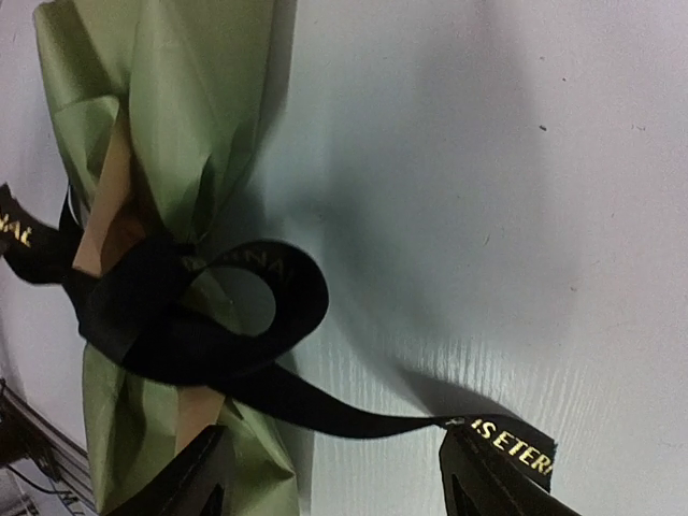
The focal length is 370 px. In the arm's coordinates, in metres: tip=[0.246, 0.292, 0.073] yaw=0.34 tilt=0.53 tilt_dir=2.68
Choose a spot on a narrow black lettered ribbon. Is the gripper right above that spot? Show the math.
Narrow black lettered ribbon: at (130, 314)
Where the gripper would land: (405, 353)
Error right in the image ~ -0.076 m
Error up in the image ~ 0.030 m
Image right, in the arm's axes = (cos(yaw), sin(yaw)) = (cos(0.34), sin(0.34)) = (0.943, 0.333)
Image up, in the arm's axes = (-sin(yaw), cos(yaw)) = (-0.333, 0.943)
Move = error right * image right + error up * image up = -0.076 * (0.943, 0.333) + 0.030 * (-0.333, 0.943) = (-0.082, 0.003) m
Target = tip + move = (0.246, 0.292) + (-0.082, 0.003) = (0.164, 0.295) m
Distance to move = sqrt((-0.082)**2 + 0.003**2) = 0.082 m
Lined up (within 0.02 m)? 0.082 >= 0.02, so no
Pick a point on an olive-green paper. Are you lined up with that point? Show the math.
Olive-green paper: at (180, 63)
Where the gripper would land: (405, 353)
Error right in the image ~ -0.069 m
Error up in the image ~ 0.122 m
Image right, in the arm's axes = (cos(yaw), sin(yaw)) = (cos(0.34), sin(0.34)) = (0.943, 0.333)
Image up, in the arm's axes = (-sin(yaw), cos(yaw)) = (-0.333, 0.943)
Move = error right * image right + error up * image up = -0.069 * (0.943, 0.333) + 0.122 * (-0.333, 0.943) = (-0.106, 0.092) m
Target = tip + move = (0.246, 0.292) + (-0.106, 0.092) = (0.140, 0.384) m
Distance to move = sqrt((-0.106)**2 + 0.092**2) = 0.140 m
Lined up (within 0.02 m)? 0.140 >= 0.02, so no
